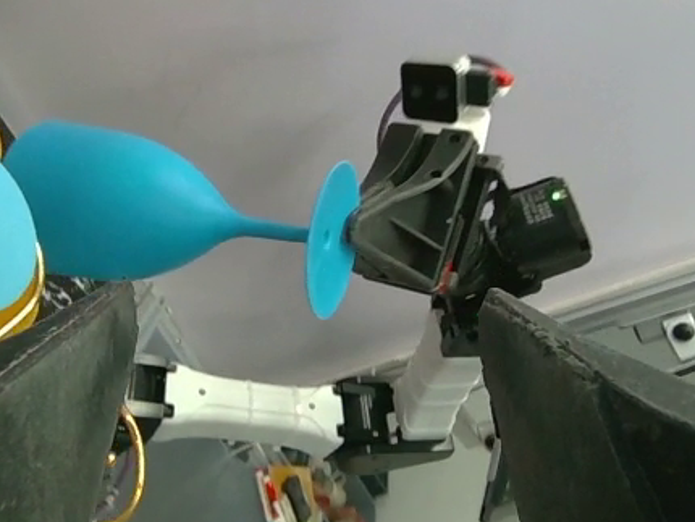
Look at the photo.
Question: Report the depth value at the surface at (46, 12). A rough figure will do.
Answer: 28in

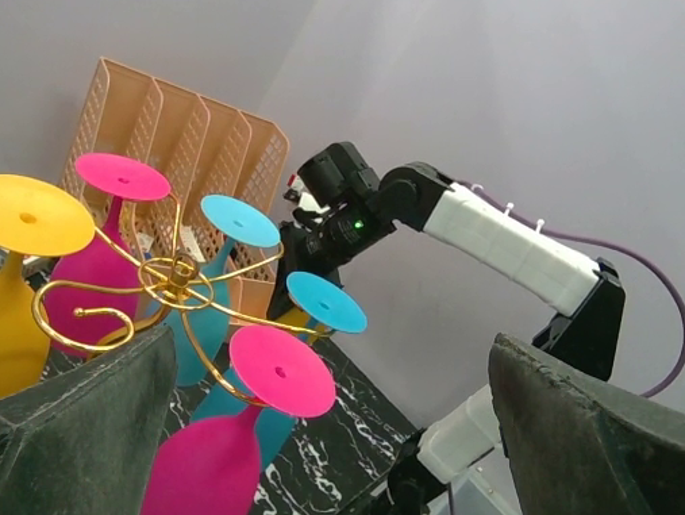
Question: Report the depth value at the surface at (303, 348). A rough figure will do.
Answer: 14in

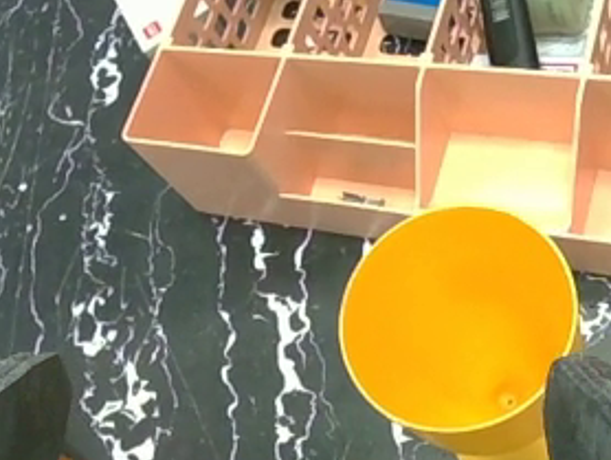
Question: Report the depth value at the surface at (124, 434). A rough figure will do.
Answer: 20in

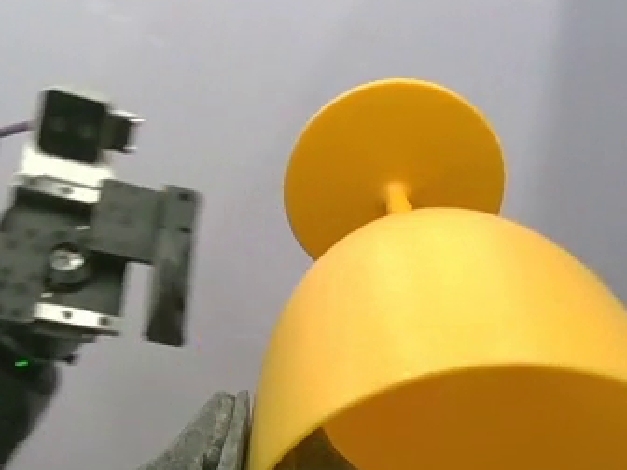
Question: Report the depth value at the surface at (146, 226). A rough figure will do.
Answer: 17in

